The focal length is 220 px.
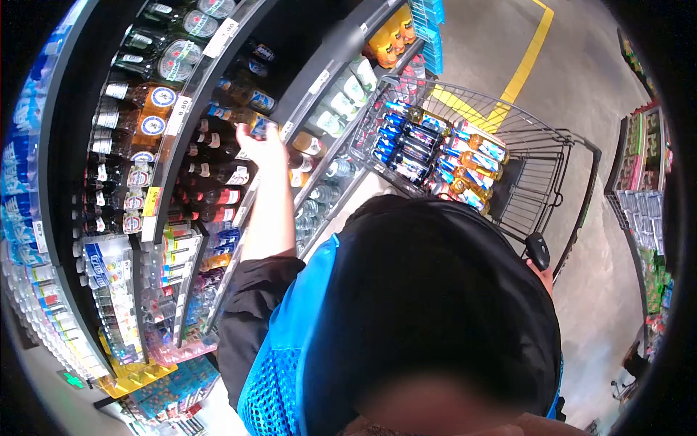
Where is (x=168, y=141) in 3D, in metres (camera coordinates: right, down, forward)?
(-0.416, -0.198, 0.397)

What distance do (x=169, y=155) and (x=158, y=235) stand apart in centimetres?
24.6

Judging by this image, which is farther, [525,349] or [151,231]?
[151,231]

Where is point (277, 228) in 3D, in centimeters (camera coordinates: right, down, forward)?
(-12.2, 1.0, 42.8)

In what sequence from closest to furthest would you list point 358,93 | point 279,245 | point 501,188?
point 279,245 → point 501,188 → point 358,93

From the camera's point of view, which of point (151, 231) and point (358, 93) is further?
point (358, 93)

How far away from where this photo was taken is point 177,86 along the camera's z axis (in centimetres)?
30.8

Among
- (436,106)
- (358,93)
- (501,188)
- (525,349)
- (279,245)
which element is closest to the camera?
(525,349)

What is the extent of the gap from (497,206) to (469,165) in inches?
7.85

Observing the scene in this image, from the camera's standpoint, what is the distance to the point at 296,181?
975mm

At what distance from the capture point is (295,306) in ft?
0.722

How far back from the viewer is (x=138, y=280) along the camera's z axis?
519mm

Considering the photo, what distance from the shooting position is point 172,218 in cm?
60.1

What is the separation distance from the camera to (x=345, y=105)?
2.762ft

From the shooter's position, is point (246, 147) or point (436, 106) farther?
point (436, 106)

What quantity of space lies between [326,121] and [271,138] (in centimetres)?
46.0

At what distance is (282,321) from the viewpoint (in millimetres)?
205

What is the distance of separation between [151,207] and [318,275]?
19.95 inches

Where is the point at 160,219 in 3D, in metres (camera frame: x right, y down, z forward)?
(-0.487, -0.012, 0.461)

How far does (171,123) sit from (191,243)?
45.5 cm

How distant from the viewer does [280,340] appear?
0.186m

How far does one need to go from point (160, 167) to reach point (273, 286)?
472 mm

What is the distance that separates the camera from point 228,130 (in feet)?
1.925
